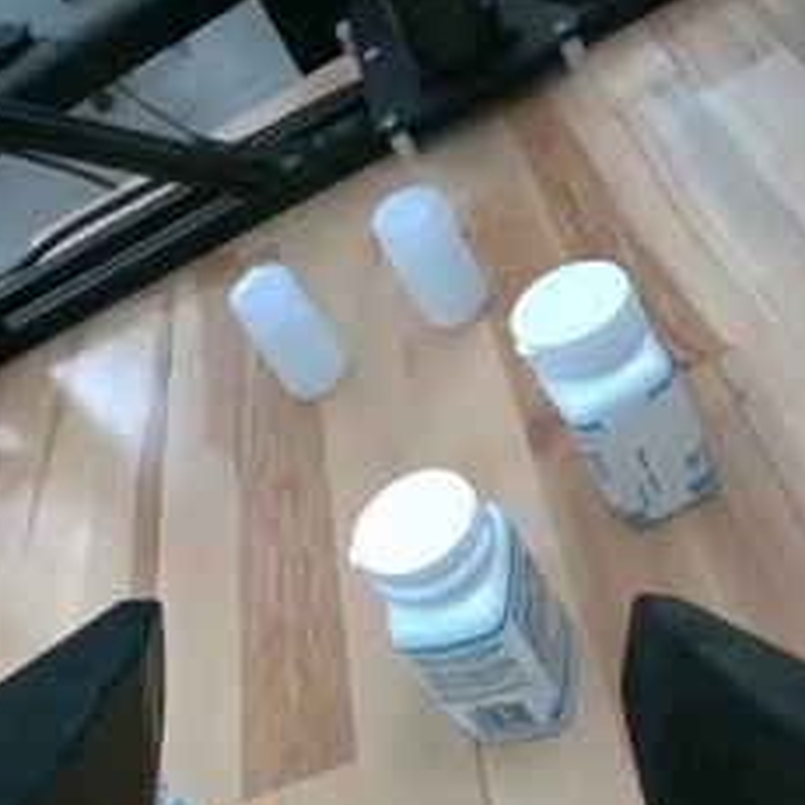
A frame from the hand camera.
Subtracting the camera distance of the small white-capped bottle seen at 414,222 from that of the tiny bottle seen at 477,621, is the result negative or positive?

negative

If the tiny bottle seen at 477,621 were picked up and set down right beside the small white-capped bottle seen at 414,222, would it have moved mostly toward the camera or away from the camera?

away from the camera

